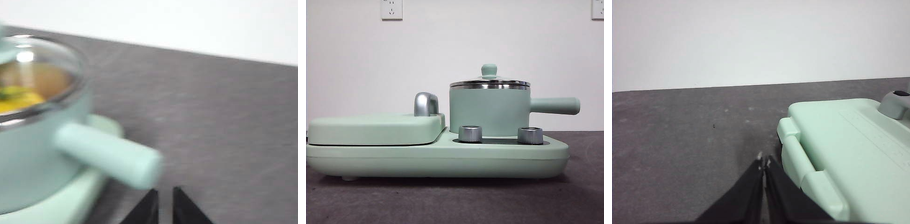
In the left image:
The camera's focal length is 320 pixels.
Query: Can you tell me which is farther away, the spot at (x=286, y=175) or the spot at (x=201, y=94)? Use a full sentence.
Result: Of the spot at (x=286, y=175) and the spot at (x=201, y=94), the more distant from the viewpoint is the spot at (x=201, y=94).
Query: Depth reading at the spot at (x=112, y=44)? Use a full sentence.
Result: From the lens, the spot at (x=112, y=44) is about 0.747 m away.
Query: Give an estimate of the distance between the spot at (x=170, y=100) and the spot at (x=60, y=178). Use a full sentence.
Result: From the spot at (x=170, y=100) to the spot at (x=60, y=178) it is 0.295 m.
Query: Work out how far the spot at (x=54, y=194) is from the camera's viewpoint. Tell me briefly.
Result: The spot at (x=54, y=194) is at a depth of 0.287 m.
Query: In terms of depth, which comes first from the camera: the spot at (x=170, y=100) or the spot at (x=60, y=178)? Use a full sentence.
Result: Of the spot at (x=170, y=100) and the spot at (x=60, y=178), the lower depth value goes to the spot at (x=60, y=178).
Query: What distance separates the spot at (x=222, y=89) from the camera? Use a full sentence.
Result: The camera is separated from the spot at (x=222, y=89) by 0.588 m.
